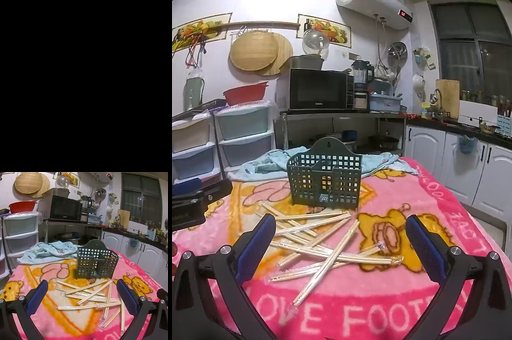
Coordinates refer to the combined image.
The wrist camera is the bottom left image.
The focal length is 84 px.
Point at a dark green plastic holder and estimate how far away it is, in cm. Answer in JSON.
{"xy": [96, 261], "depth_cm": 33.5}
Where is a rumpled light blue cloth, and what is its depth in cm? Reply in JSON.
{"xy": [48, 252], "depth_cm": 49.1}
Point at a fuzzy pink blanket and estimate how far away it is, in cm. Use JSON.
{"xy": [56, 321], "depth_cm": 17.0}
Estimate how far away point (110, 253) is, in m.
0.40
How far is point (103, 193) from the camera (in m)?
1.39
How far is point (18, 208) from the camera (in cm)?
44.9
